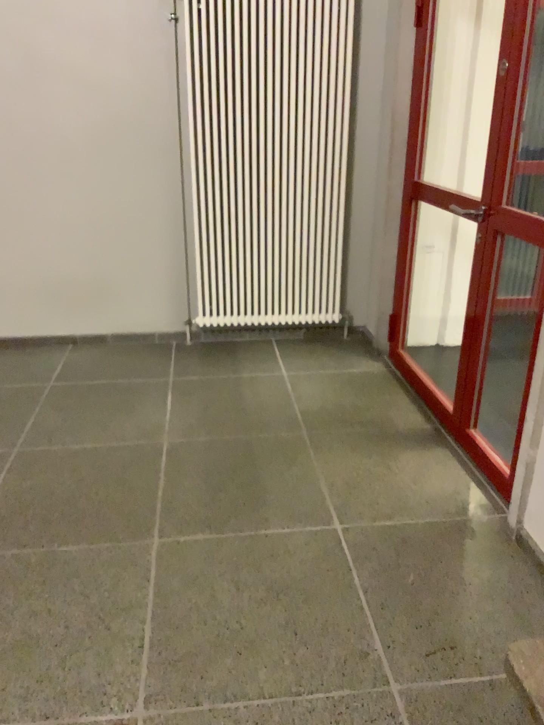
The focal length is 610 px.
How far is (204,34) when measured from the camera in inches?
134

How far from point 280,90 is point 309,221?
0.78 meters

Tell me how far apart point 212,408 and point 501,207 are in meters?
1.69

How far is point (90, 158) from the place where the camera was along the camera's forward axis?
12.0 feet

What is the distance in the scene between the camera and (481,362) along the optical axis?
274 cm

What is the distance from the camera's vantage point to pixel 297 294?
4016 mm

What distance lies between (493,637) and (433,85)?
283 centimetres

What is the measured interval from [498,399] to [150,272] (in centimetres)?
228

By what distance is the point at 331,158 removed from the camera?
12.2 ft

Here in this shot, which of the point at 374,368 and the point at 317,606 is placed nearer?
the point at 317,606

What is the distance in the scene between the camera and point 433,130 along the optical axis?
3.47 metres

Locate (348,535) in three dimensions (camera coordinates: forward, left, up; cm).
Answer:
(224, -29, -67)

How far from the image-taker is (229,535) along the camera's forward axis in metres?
2.23

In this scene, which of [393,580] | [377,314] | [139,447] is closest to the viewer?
[393,580]

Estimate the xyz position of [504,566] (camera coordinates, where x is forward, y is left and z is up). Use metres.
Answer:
(2.08, -0.80, -0.73)

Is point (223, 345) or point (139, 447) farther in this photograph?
point (223, 345)

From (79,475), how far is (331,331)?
214 cm

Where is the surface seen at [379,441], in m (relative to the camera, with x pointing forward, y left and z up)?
(2.88, -0.52, -0.41)

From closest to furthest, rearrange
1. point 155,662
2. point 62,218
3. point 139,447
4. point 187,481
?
point 155,662
point 187,481
point 139,447
point 62,218

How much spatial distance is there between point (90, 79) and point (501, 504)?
3131 mm

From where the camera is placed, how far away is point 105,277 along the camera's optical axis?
3941mm

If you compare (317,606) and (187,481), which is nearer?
(317,606)

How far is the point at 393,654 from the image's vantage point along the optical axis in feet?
5.69
